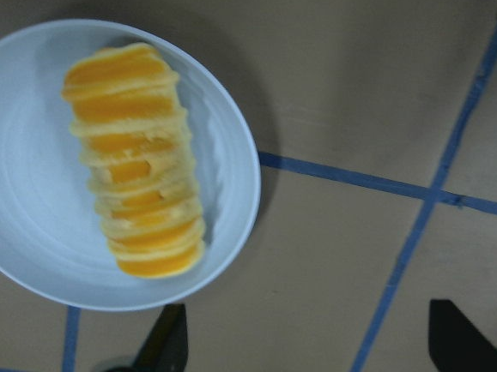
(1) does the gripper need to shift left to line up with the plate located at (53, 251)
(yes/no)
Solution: Yes.
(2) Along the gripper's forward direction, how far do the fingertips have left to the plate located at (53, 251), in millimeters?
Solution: Approximately 126 millimeters.
